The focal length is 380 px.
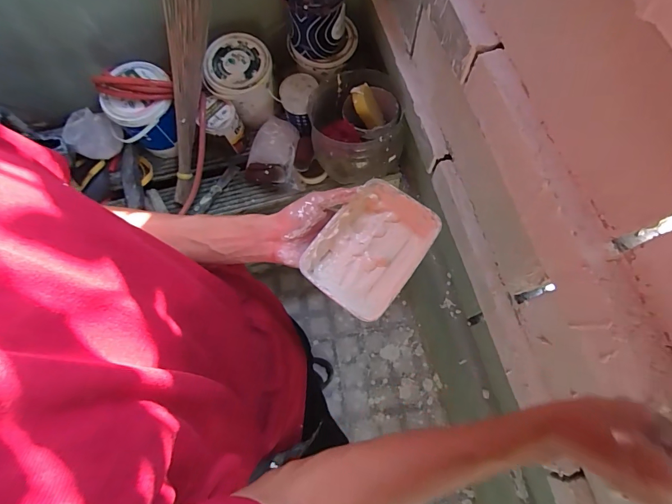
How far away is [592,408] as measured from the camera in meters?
0.32

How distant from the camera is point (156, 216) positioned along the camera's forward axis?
436 mm

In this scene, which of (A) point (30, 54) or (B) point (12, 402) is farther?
(A) point (30, 54)

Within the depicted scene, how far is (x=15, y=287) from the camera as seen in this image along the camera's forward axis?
0.20m

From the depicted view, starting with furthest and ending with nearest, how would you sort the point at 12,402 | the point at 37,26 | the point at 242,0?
the point at 242,0
the point at 37,26
the point at 12,402

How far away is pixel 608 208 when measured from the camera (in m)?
0.42

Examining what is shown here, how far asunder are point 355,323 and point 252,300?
1028 millimetres

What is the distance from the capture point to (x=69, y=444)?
18.8 cm

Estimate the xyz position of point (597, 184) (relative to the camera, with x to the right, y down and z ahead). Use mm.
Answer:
(307, -80, 428)

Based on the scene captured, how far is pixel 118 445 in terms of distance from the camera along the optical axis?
21.3cm

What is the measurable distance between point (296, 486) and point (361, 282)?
223 millimetres

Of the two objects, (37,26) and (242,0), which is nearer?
(37,26)

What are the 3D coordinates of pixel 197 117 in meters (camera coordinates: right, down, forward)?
(-0.357, -0.350, 0.973)

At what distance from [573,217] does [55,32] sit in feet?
3.75

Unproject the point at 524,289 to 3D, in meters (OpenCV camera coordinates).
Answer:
(0.326, 0.064, 0.641)

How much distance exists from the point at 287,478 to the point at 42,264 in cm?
27.4

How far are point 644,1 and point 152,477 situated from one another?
1.581 ft

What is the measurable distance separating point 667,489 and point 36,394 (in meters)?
0.40

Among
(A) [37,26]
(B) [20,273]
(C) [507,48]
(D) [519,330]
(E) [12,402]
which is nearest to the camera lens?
(E) [12,402]

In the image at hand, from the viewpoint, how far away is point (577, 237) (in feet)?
1.41

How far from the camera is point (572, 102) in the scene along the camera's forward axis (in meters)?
0.44

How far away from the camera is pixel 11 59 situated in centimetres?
90.3

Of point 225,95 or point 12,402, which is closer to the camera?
point 12,402
